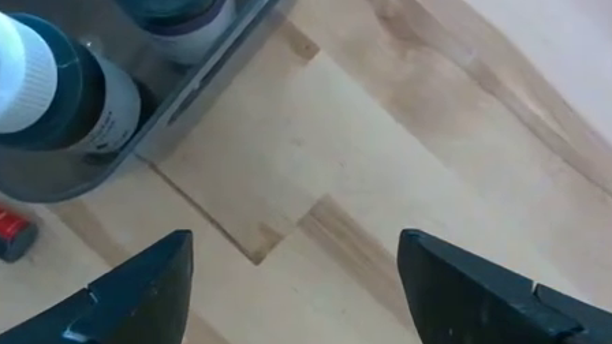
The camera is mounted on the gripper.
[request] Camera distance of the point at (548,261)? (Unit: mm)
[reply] ~204 mm
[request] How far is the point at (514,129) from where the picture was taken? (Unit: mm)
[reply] ~203 mm
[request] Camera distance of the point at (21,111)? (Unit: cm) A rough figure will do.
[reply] ~9 cm
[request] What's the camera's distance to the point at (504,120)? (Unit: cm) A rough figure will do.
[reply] ~20 cm
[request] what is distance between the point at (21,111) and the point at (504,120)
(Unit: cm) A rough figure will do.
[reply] ~19 cm
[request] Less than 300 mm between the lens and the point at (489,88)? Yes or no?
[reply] yes
